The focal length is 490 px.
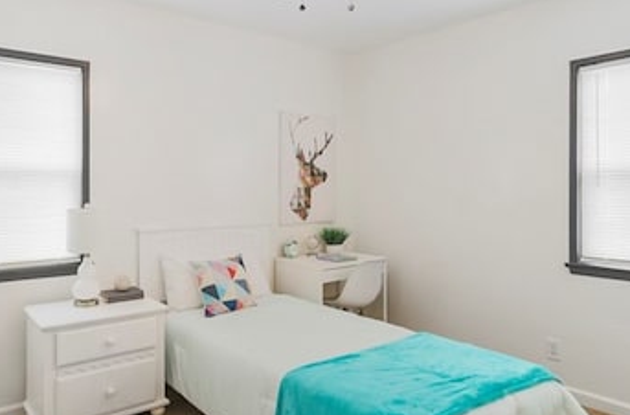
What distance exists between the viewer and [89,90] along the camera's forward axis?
298 centimetres

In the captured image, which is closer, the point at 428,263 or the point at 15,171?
the point at 15,171

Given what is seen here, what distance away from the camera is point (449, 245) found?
4.00 meters

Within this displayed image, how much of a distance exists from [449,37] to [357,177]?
1470 mm

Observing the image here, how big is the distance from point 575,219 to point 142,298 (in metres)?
2.78

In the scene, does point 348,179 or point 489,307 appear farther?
point 348,179

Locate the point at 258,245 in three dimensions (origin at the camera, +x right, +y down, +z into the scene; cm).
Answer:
(-48, 30, 400)

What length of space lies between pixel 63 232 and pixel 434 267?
9.12 feet

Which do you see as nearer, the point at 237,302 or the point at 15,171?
the point at 15,171

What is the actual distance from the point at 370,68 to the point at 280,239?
1.75 metres

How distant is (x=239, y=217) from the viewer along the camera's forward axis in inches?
153

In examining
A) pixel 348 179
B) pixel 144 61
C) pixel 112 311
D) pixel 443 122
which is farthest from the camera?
pixel 348 179

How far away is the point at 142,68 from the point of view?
10.7ft

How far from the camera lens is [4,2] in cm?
264

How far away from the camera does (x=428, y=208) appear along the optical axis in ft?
13.5

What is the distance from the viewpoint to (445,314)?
4.03 meters

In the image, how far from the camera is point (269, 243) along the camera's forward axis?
4.11 m

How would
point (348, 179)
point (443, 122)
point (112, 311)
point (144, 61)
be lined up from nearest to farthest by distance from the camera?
point (112, 311) → point (144, 61) → point (443, 122) → point (348, 179)

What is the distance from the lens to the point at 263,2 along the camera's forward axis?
3251 mm

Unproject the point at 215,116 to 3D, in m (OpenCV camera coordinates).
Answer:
(-0.77, -0.70, 3.70)

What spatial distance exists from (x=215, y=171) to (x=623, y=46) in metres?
2.76

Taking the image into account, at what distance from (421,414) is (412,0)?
2601 mm

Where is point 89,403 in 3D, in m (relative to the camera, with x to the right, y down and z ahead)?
(-1.21, 1.03, 2.58)
